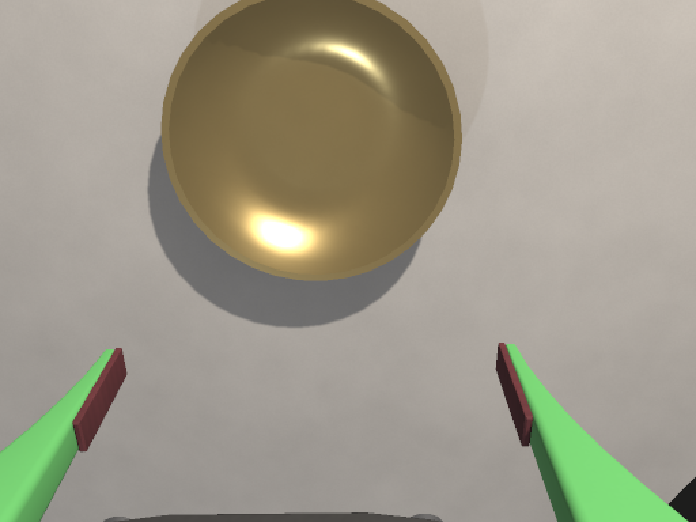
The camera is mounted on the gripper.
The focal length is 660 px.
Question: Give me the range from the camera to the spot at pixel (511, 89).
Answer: 26.7 cm.

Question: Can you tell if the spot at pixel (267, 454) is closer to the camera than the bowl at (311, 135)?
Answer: Nope.

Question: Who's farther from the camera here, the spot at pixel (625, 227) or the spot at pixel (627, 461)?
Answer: The spot at pixel (627, 461).

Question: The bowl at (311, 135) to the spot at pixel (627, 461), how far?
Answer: 23.8 cm.

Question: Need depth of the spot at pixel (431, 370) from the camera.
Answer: 32.5 cm.

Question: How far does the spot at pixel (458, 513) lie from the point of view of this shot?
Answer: 36.4 cm.

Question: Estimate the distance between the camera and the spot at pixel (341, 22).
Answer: 24.6 cm.

